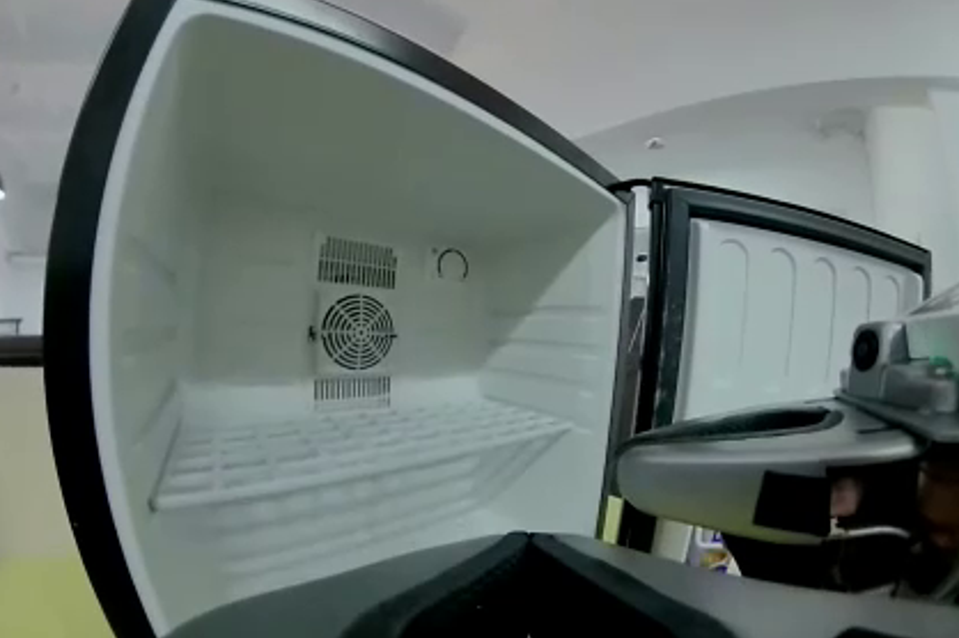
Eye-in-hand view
Does the round fan grille stretch wider than 5 centimeters?
1) No 2) Yes
-> 2
Tell me the distance from the viewpoint to the round fan grille.
1) 16.8 centimeters 2) 35.3 centimeters 3) 74.3 centimeters 4) 8.0 centimeters
-> 2
